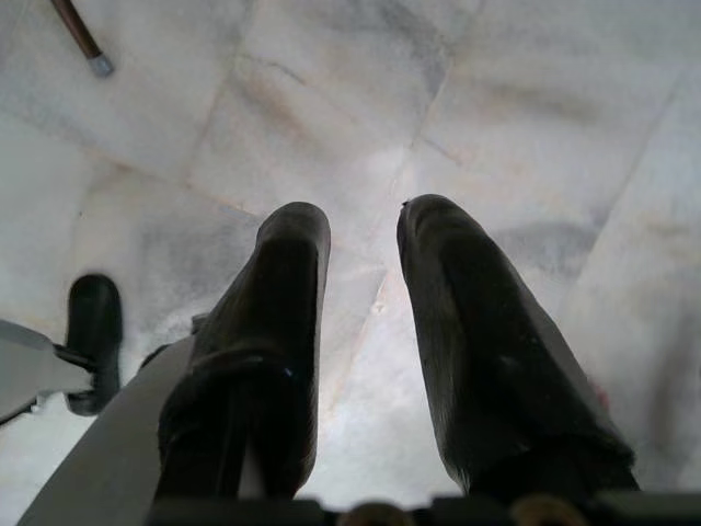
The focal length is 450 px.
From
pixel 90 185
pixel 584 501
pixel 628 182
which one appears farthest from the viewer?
pixel 628 182

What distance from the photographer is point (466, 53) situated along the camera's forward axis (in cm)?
65.9

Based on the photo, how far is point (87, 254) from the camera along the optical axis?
2.040 ft

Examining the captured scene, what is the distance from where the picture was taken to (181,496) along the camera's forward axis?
65mm

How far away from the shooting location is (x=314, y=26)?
2.093 feet

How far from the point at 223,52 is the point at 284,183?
20.5cm

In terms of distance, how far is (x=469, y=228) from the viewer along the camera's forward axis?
0.280ft

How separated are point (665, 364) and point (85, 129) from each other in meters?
0.979

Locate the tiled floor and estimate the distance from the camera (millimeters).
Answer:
(526, 132), 672 millimeters

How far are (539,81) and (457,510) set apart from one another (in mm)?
735

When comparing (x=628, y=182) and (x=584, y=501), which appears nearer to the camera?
(x=584, y=501)

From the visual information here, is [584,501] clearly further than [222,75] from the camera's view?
No

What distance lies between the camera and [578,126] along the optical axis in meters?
0.680

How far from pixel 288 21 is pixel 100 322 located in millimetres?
506

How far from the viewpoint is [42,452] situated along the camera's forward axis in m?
0.638

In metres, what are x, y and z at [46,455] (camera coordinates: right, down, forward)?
(-0.442, 0.291, 0.639)

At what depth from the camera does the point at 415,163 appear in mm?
656

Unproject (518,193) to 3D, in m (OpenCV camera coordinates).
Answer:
(0.261, -0.097, 0.677)
